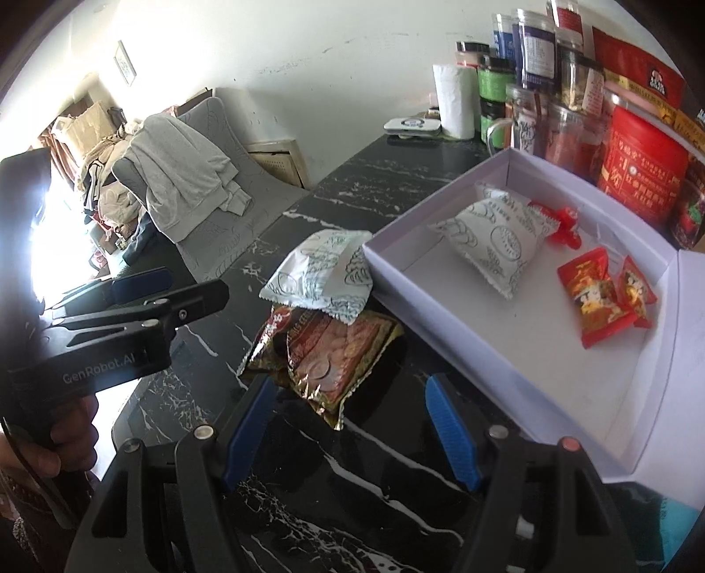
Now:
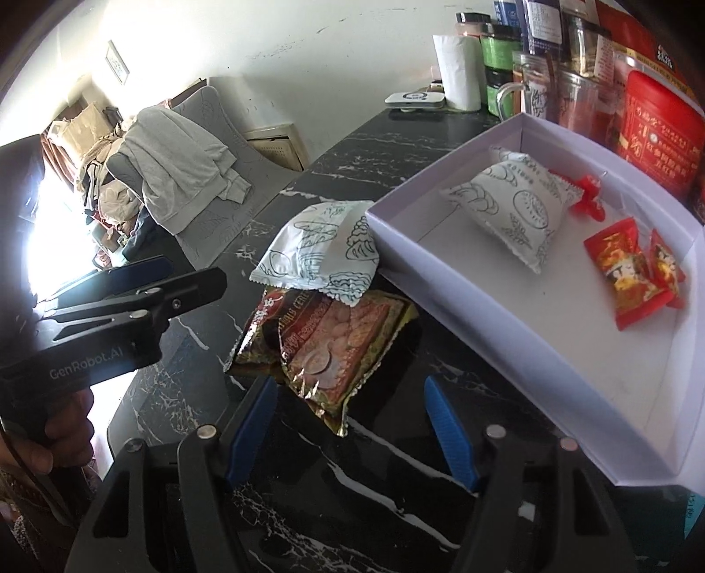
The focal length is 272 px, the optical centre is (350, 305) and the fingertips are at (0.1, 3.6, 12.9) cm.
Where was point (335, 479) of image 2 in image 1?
[331, 469]
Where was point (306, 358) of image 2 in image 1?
[310, 366]
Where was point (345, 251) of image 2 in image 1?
[344, 277]
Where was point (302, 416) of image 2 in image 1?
[302, 415]
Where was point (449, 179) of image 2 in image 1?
[438, 213]
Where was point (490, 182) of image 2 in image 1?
[472, 218]
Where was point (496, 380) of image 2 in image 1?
[470, 390]
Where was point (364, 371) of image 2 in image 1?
[358, 377]
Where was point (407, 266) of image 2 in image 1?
[396, 292]
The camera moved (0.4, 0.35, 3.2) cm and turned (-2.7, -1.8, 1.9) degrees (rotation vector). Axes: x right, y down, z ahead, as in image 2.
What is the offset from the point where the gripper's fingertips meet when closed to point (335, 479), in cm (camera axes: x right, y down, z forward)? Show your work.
Match in image 1: (331, 469)
Lens distortion: large, but it has little effect on this depth
Without the rotation = (331, 469) rotated by (2.7, 1.8, -1.9) degrees = (345, 452)
Parallax in y = 452 - 479 = -27 px
Pixels from centre = 452 - 305 = 147 px
Depth = (focal length * move down - pixels from centre * move ahead) / parallax = (272 * 0.35 - 147 * 3.2) / (-27) = (95.2 - 470.4) / (-27) = -375.2 / (-27) = 13.9 cm
Right of the camera: about -0.9 cm
Down from the camera: about 10.4 cm
Offset = (right, down, depth) - fingertips = (-0.9, 10.4, 13.9) - (0.1, 3.6, 12.9) = (-1.0, 6.8, 1.0) cm
Would closing now pinch that exact spot? no
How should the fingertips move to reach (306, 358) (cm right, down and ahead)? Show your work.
Match in image 1: (310, 366)
Lens distortion: small
Without the rotation = (310, 366) rotated by (2.7, 1.8, -1.9) degrees = (321, 354)
Parallax in x = 321 - 306 = 15 px
Pixels from centre = 321 - 350 = -29 px
Depth = (focal length * move right - pixels from centre * move ahead) / parallax = (272 * 0.4 - (-29) * 3.2) / 15 = (108.8 - (-92.8)) / 15 = 201.6 / 15 = 13.4 cm
Right of the camera = (x - centre x) * depth / focal length = (306 - 350) * 13.4 / 272 = -2.2 cm
Down from the camera = (y - centre y) * depth / focal length = (358 - 305) * 13.4 / 272 = 2.6 cm
Offset = (right, down, depth) - fingertips = (-2.2, 2.6, 13.4) - (0.1, 3.6, 12.9) = (-2.3, -1.0, 0.5) cm
Would closing now pinch that exact spot? maybe
